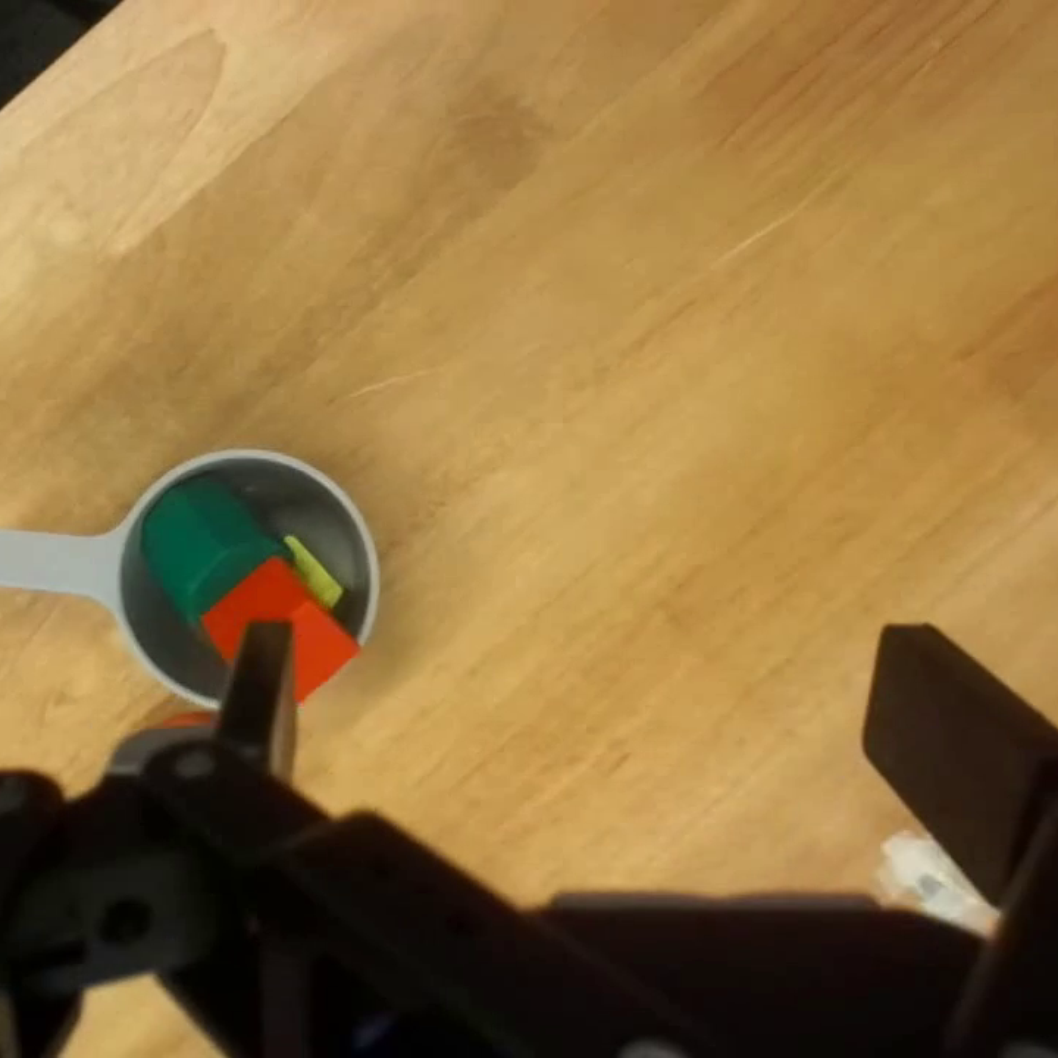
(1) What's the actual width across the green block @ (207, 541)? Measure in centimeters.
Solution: Around 3.6 centimeters
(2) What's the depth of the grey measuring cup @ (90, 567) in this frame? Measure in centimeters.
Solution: Around 34.8 centimeters
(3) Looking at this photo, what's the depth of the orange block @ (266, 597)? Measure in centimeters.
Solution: Around 32.6 centimeters
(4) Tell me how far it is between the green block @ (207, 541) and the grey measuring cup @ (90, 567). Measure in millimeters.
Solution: Around 43 millimeters
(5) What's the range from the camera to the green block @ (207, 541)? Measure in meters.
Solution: Around 0.335 meters
